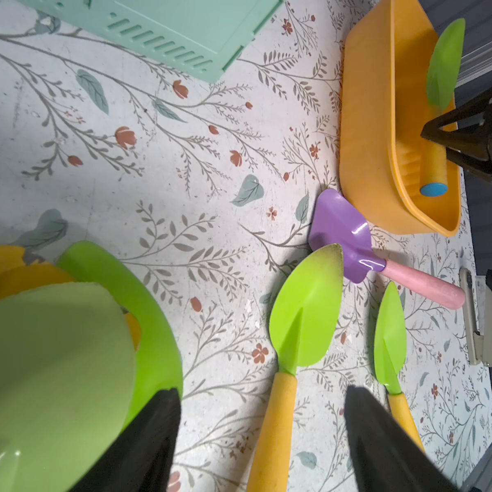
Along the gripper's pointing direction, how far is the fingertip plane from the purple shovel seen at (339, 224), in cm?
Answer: 18.7
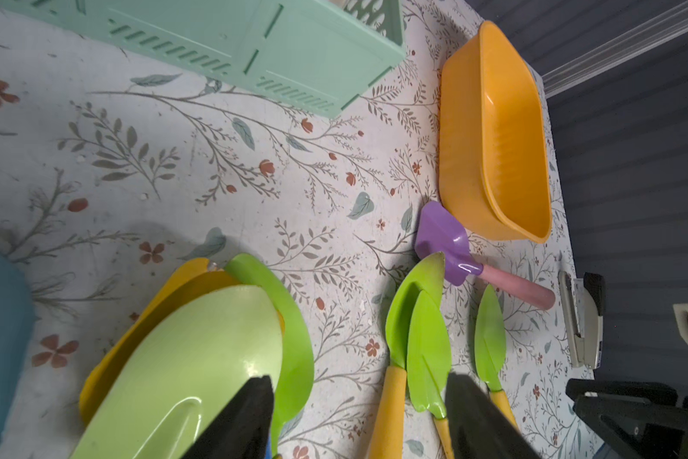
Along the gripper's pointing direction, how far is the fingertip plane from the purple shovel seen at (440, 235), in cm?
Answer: 21.2
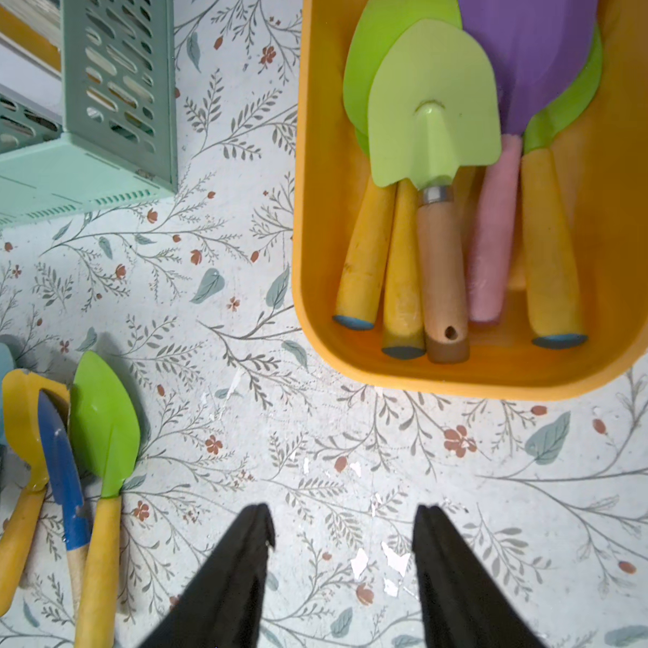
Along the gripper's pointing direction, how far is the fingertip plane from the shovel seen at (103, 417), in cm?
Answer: 17.0
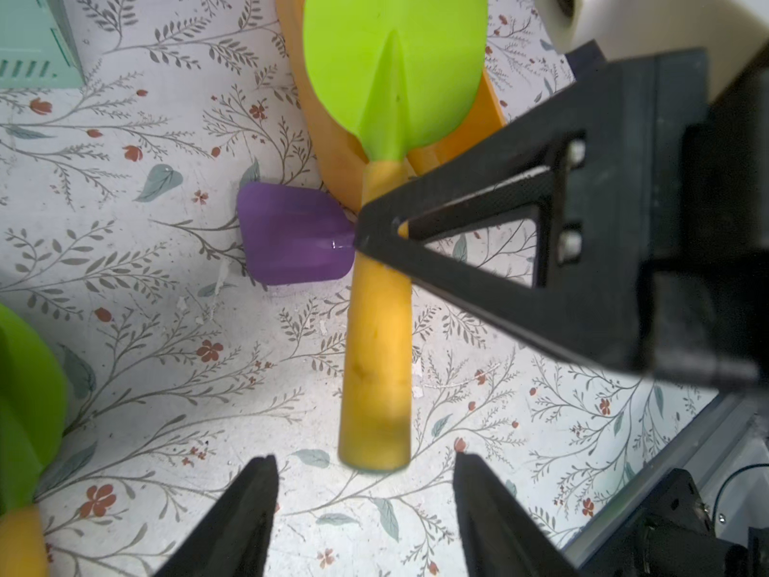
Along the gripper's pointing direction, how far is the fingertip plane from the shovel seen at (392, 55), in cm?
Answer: 8.6
